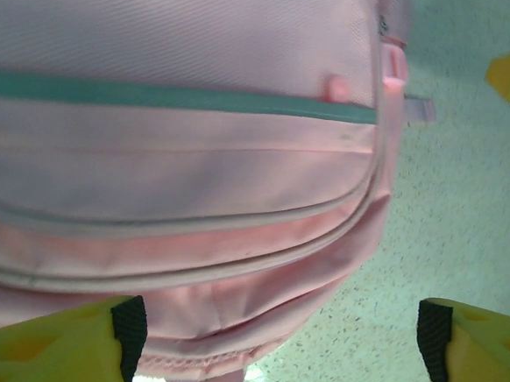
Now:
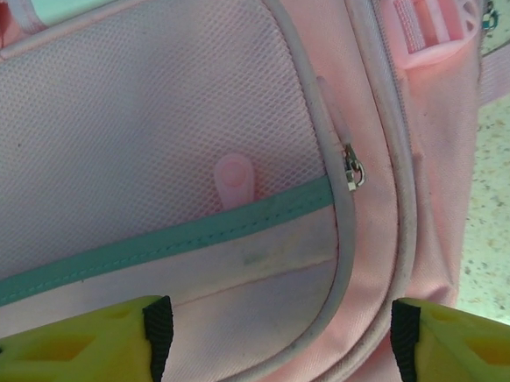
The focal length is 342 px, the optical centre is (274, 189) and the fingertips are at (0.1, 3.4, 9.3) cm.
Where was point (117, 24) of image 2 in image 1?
out of view
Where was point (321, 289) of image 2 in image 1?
[363, 167]
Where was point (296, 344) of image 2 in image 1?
[338, 201]
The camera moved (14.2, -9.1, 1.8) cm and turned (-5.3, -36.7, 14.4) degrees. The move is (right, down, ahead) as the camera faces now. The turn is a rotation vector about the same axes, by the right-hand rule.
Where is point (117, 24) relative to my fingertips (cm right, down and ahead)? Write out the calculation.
Match in image 1: out of view, so can't triangulate
Depth: about 12.7 cm
Right of the camera = (x - centre x) * depth / focal length = (117 - 274) * 12.7 / 342 = -5.8 cm
Down from the camera = (y - centre y) * depth / focal length = (24 - 189) * 12.7 / 342 = -6.1 cm
From the fingertips = (right, down, depth) - fingertips = (-5.8, -6.1, 12.7) - (0.1, 3.4, 9.3) = (-5.9, -9.5, 3.4) cm
Between the fingers? no
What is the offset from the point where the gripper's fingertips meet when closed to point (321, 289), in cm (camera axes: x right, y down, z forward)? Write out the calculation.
Match in image 1: (363, 167)
Lens distortion: small
Corrected for the turn = (363, 167) rotated by (5.3, 36.7, -14.4) degrees = (681, 41)
Shift in x = 681 - 321 = 360 px
Pixels from centre = 681 - 274 = 407 px
Depth = (focal length * move right - pixels from centre * move ahead) / shift = (342 * 14.2 - 407 * 1.8) / 360 = (4856.4 - 732.6) / 360 = 4123.8 / 360 = 11.5 cm
Right of the camera = (x - centre x) * depth / focal length = (321 - 274) * 11.5 / 342 = 1.6 cm
Down from the camera = (y - centre y) * depth / focal length = (289 - 189) * 11.5 / 342 = 3.4 cm
From the fingertips = (right, down, depth) - fingertips = (1.6, 3.4, 11.5) - (0.1, 3.4, 9.3) = (1.5, 0.0, 2.2) cm
Between the fingers? no
